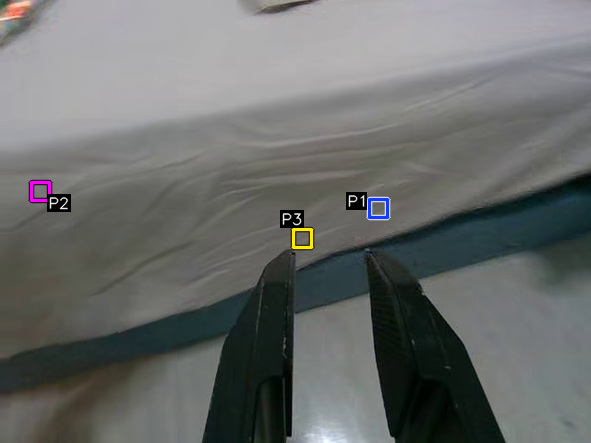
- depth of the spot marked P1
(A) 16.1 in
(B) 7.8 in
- A
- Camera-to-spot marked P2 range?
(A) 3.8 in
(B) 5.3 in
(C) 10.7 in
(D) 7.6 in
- C
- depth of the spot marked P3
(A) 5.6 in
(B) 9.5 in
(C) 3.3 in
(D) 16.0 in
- D
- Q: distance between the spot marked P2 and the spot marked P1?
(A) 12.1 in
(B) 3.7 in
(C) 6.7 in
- A
